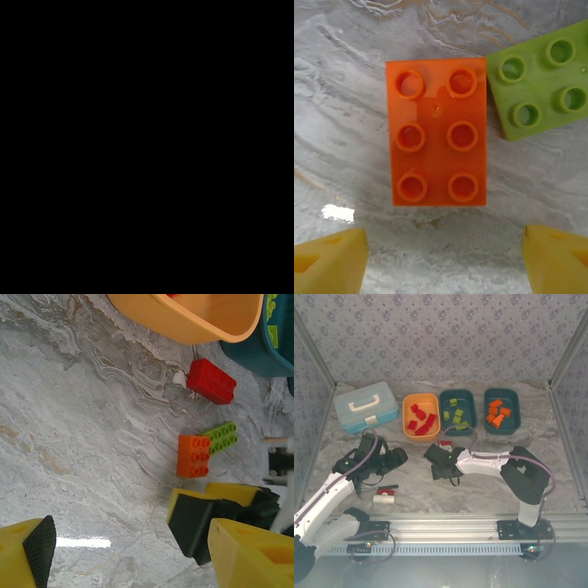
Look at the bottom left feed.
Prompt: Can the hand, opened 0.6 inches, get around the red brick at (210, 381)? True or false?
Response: False.

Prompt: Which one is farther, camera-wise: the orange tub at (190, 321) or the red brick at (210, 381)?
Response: The red brick.

